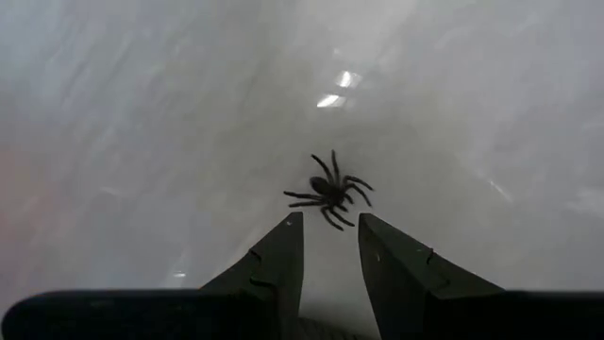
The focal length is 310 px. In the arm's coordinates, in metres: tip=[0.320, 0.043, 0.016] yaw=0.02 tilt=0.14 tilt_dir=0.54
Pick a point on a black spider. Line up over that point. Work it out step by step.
Black spider: pixel (328, 192)
Going straight down, the gripper lands at: (322, 203)
Error right in the image: about 0.003 m
Error up in the image: about 0.005 m
Image right, in the arm's axes = (cos(yaw), sin(yaw)) = (cos(0.02), sin(0.02)) = (1.000, 0.020)
Image up, in the arm's axes = (-sin(yaw), cos(yaw)) = (-0.020, 1.000)
Move = error right * image right + error up * image up = 0.003 * (1.000, 0.020) + 0.005 * (-0.020, 1.000) = (0.003, 0.005) m
New position = tip + move = (0.320, 0.043) + (0.003, 0.005) = (0.323, 0.048) m
Distance to move = sqrt(0.003^2 + 0.005^2) = 0.006 m
Lined up before moving (within 0.02 m)? 0.006 < 0.02, so yes
